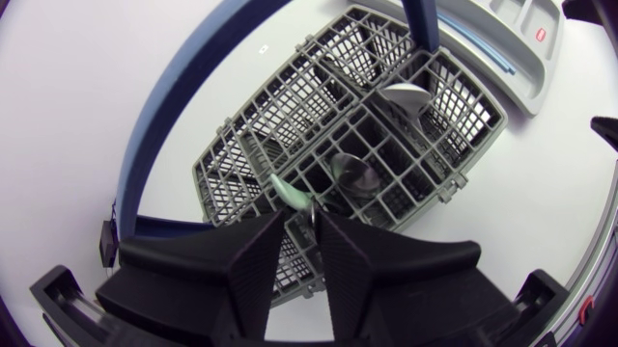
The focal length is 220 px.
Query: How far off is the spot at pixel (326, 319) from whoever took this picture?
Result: ~8.5 inches
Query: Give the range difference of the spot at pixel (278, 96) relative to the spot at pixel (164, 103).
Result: ~4.3 inches
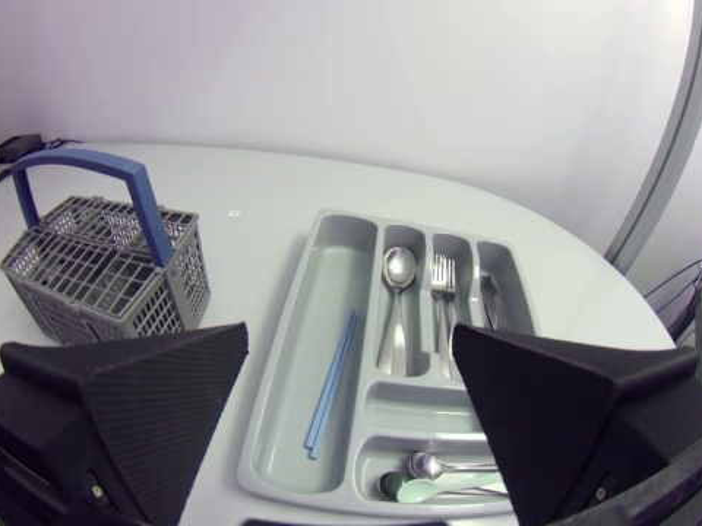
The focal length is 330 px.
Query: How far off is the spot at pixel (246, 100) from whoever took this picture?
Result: ~26.0 inches
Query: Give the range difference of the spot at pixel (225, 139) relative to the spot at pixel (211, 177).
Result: ~4.6 inches
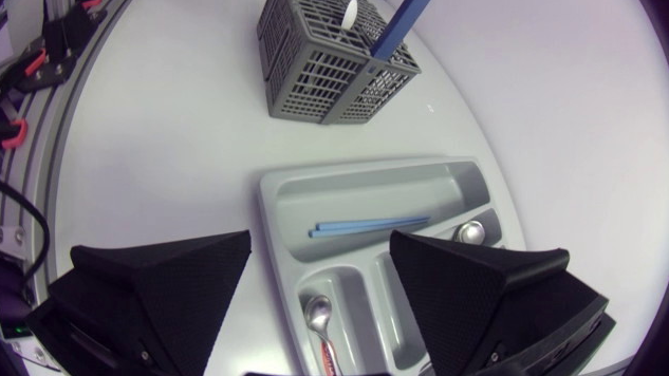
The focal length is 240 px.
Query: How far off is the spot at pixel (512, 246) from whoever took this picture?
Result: ~17.8 inches
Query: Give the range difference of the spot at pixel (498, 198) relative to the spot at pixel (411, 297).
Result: ~16.1 inches
